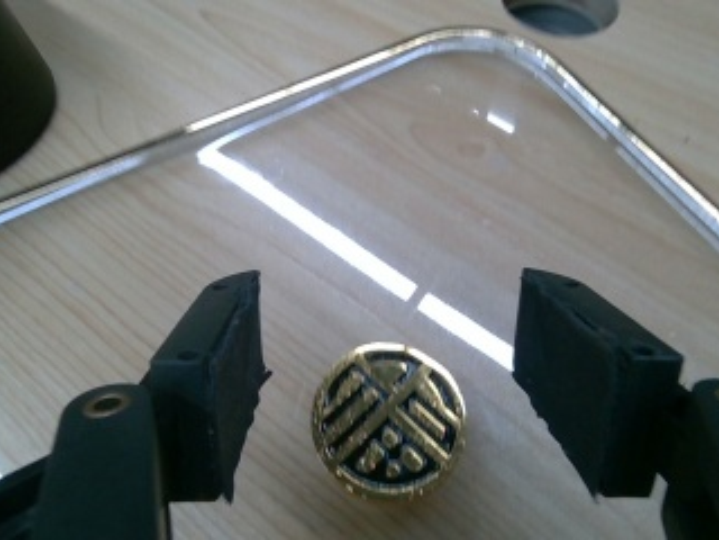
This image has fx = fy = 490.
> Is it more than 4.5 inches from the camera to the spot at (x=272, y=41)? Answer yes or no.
yes
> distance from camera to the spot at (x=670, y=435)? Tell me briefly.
2.7 inches or so.
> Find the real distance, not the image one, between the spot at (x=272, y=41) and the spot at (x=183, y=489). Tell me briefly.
Roughly 7.3 inches in a straight line.
